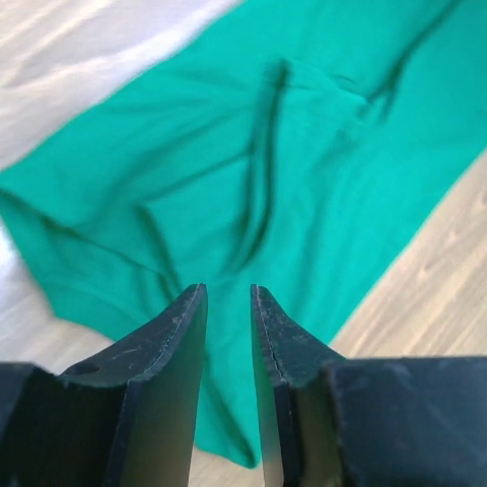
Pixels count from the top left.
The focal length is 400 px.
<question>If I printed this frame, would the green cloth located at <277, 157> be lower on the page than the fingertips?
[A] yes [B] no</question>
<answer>B</answer>
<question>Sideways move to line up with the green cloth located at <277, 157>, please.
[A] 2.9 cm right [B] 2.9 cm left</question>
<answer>A</answer>
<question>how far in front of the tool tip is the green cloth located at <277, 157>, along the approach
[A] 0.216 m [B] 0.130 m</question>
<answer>B</answer>
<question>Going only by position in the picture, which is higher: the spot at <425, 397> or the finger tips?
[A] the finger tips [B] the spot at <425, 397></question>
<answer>A</answer>
